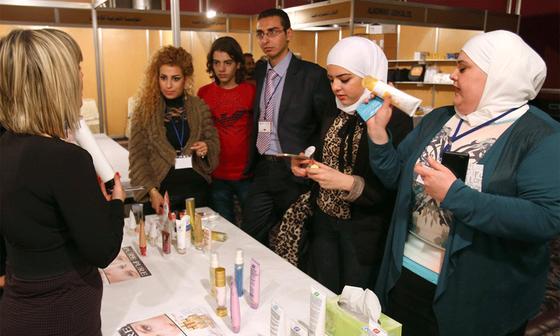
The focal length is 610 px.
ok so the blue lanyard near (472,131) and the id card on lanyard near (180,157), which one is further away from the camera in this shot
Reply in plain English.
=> Between the blue lanyard near (472,131) and the id card on lanyard near (180,157), the one lying at greater depth is the id card on lanyard.
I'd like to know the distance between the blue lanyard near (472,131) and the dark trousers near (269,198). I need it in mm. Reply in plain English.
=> The distance of the blue lanyard near (472,131) from the dark trousers near (269,198) is about 1223 millimeters.
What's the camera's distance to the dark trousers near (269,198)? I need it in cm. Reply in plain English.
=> Along the camera's viewing axis, the dark trousers near (269,198) is 278.6 centimeters out.
